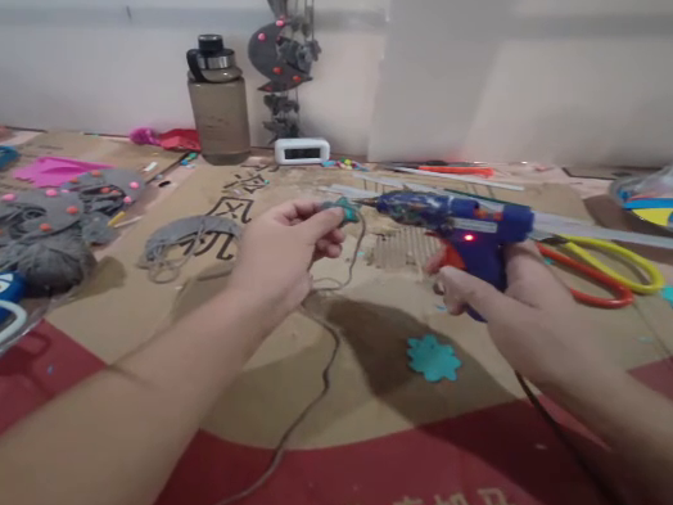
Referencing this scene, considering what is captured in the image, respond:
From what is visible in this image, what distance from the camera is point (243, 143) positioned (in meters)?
0.596

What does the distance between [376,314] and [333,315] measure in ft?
0.128

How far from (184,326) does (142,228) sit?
0.859 feet

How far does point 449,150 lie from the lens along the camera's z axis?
63.3 centimetres

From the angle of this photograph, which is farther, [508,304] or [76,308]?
[76,308]

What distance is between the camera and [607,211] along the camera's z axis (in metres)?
0.556

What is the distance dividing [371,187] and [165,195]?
290 millimetres

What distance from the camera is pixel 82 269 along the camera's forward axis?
0.382m

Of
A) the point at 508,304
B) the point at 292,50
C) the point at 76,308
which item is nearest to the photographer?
the point at 508,304

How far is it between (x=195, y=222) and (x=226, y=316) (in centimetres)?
24.3

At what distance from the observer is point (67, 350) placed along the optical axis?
0.347 metres

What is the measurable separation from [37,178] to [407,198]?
0.550 m

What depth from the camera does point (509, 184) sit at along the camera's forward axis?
23.55 inches

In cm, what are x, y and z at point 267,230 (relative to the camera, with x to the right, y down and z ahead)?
(-5.2, -2.2, 30.8)

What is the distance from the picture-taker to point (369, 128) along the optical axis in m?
0.577

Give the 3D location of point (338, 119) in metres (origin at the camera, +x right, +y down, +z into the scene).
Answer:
(0.006, -0.265, 0.581)

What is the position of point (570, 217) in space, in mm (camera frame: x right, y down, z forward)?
(280, -61, 533)

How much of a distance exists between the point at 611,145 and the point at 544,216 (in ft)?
0.781

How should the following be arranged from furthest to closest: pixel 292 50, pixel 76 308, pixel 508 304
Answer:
pixel 292 50
pixel 76 308
pixel 508 304

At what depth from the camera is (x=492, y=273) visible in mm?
298

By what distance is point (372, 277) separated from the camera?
43.8 centimetres
